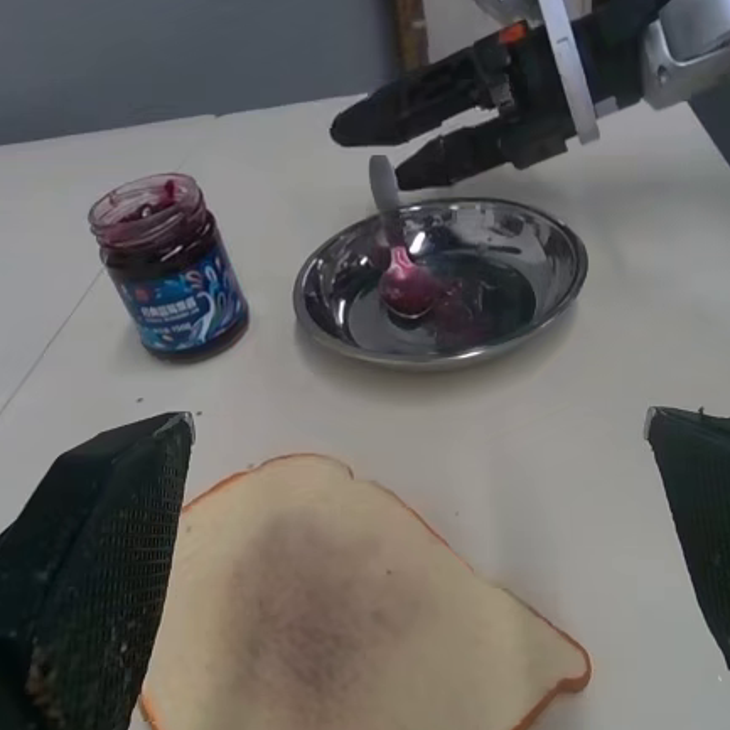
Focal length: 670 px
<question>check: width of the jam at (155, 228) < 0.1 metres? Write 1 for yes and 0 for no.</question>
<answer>1</answer>
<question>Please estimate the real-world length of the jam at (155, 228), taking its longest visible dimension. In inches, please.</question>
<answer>3.6 inches</answer>
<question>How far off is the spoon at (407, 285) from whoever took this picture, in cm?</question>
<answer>33.8 centimetres</answer>
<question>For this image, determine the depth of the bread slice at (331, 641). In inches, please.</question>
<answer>7.9 inches</answer>
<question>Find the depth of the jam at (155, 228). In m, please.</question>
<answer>0.296 metres</answer>
